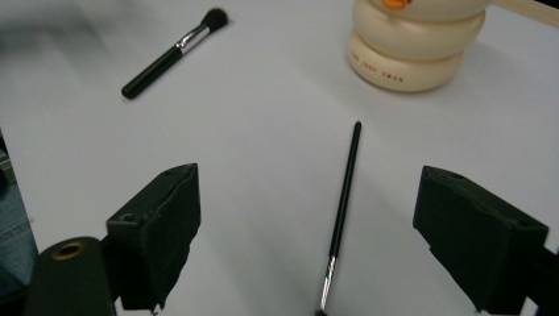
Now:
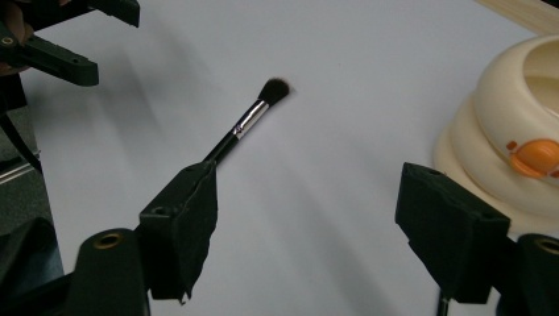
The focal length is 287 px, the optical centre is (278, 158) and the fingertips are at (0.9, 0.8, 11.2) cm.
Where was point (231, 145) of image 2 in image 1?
[175, 58]
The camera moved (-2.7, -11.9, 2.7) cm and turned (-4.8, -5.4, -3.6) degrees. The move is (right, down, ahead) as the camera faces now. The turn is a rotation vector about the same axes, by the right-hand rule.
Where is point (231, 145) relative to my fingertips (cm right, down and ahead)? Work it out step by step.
Match in image 1: (175, 58)
Lens distortion: small
Corrected for the turn = (175, 58) rotated by (4.8, 5.4, 3.6) degrees = (209, 28)
Shift in y = 28 − 145 = -117 px
Pixels from centre = 28 − 158 = -130 px
Depth = (focal length × move down − pixels from centre × move ahead) / shift = (287 × (-11.9) − (-130) × 2.7) / (-117) = (-3415.3 − (-351)) / (-117) = -3064.3 / (-117) = 26.2 cm
Right of the camera = (x − centre x) × depth / focal length = (231 − 278) × 26.2 / 287 = -4.3 cm
Down from the camera = (y − centre y) × depth / focal length = (145 − 158) × 26.2 / 287 = -1.2 cm
From the fingertips = (right, down, depth) − fingertips = (-4.3, -1.2, 26.2) − (0.9, 0.8, 11.2) = (-5.2, -2.0, 15.0) cm
Would closing now pinch that exact spot? no
